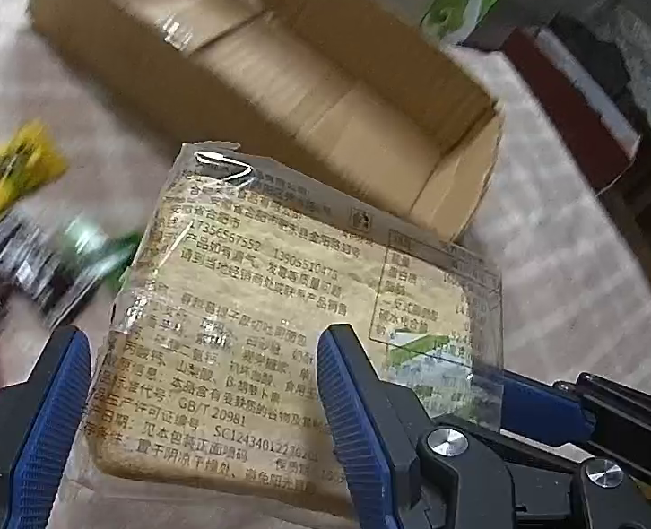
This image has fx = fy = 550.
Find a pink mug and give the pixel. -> Not in the image
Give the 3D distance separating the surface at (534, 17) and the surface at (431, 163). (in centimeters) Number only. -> 79
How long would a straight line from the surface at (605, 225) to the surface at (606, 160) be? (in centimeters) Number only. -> 46
